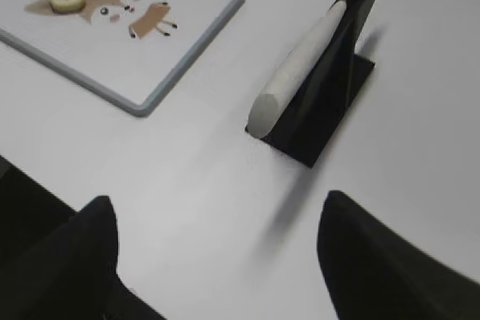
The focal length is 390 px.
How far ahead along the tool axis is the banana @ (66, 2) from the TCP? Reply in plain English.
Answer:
To be level with the banana @ (66, 2), the gripper must still advance 0.398 metres.
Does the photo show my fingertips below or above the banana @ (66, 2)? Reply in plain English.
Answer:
The fingertips appear below the banana @ (66, 2) in the photo.
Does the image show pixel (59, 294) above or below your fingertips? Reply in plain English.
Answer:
In the image, pixel (59, 294) is below the fingertips.
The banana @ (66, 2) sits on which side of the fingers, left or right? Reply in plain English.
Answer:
Horizontally, the banana @ (66, 2) is offset from the gripper to the left.
